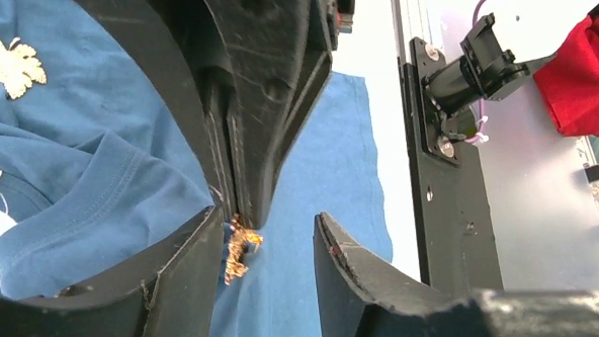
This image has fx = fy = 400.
**If a tool sits on the left side of the pale leaf-shaped logo in the camera's view and pushes it sideways, will the pale leaf-shaped logo move away from the gripper?**
no

**On which side of the pale leaf-shaped logo, left or right as the camera sees it, should a brace go so it doesn't tip when the gripper pushes it sideways?**
left

**Would a gripper entering from the left border of the photo reach the garment located at (72, 122) sooner than one entering from the right border?**
yes

